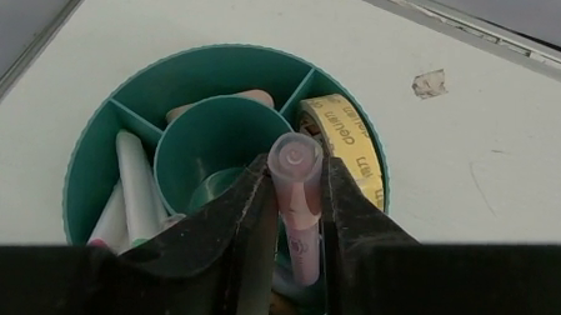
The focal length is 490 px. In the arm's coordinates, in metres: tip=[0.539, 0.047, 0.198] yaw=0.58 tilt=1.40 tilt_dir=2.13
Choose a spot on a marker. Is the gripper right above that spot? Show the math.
Marker: at (295, 154)
Going straight down, the gripper lands at: (300, 167)
Offset right in the image ≈ -0.003 m
Offset up in the image ≈ -0.004 m
Image right, in the arm's axes = (cos(yaw), sin(yaw)) = (cos(0.58), sin(0.58)) = (0.836, 0.548)
Image up, in the arm's axes = (-sin(yaw), cos(yaw)) = (-0.548, 0.836)
Move = offset right · image right + offset up · image up = -0.003 · (0.836, 0.548) + (-0.004) · (-0.548, 0.836) = (0.000, -0.005) m
New position = tip + move = (0.539, 0.047) + (0.000, -0.005) = (0.539, 0.042) m
Length of the move = √(0.000² + (-0.005)²) = 0.005 m
Lined up (within 0.02 m)? 0.005 < 0.02, so yes
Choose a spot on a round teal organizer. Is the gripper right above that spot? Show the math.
Round teal organizer: at (200, 151)
Going straight down, the gripper lands at: (300, 167)
Offset right in the image ≈ -0.041 m
Offset up in the image ≈ 0.046 m
Image right, in the arm's axes = (cos(yaw), sin(yaw)) = (cos(0.58), sin(0.58)) = (0.836, 0.548)
Image up, in the arm's axes = (-sin(yaw), cos(yaw)) = (-0.548, 0.836)
Move = offset right · image right + offset up · image up = -0.041 · (0.836, 0.548) + 0.046 · (-0.548, 0.836) = (-0.059, 0.016) m
New position = tip + move = (0.539, 0.047) + (-0.059, 0.016) = (0.480, 0.063) m
Length of the move = √((-0.059)² + 0.016²) = 0.061 m
Lined up (within 0.02 m)? 0.061 ≥ 0.02, so no
